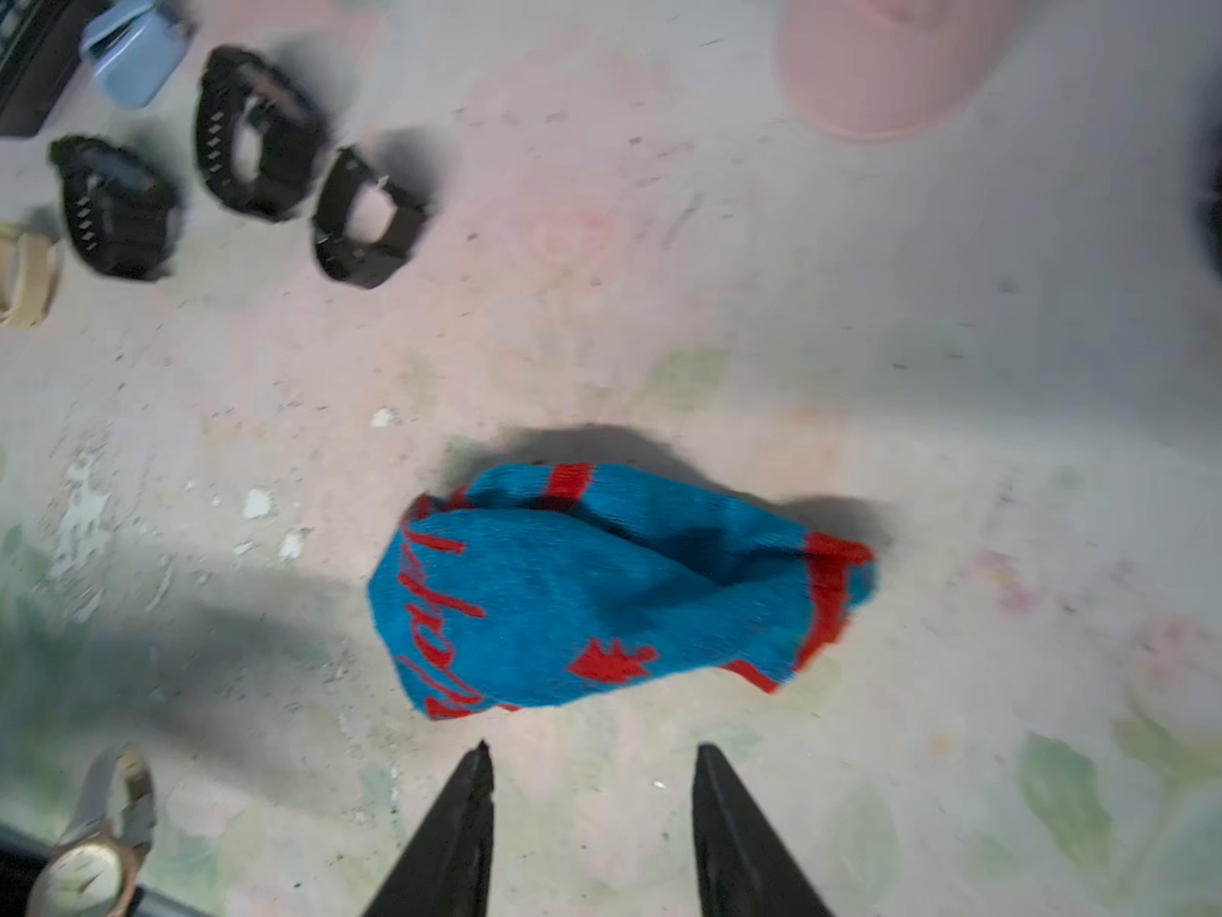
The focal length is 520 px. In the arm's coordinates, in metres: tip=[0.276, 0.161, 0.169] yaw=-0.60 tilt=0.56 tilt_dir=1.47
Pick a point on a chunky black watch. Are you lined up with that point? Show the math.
Chunky black watch: pixel (248, 90)
Going straight down, the gripper lands at: (662, 624)
Offset right in the image ≈ -0.218 m
Offset up in the image ≈ 0.241 m
Image right, in the arm's axes = (cos(yaw), sin(yaw)) = (cos(-0.60), sin(-0.60)) = (0.825, -0.565)
Image up, in the arm's axes = (-sin(yaw), cos(yaw)) = (0.565, 0.825)
Move = offset right × image right + offset up × image up = -0.218 × (0.825, -0.565) + 0.241 × (0.565, 0.825) = (-0.044, 0.322) m
Target = tip + move = (0.276, 0.161) + (-0.044, 0.322) = (0.232, 0.483) m
Length of the move = √((-0.044)² + 0.322²) = 0.325 m
Lined up (within 0.02 m)? 0.325 ≥ 0.02, so no
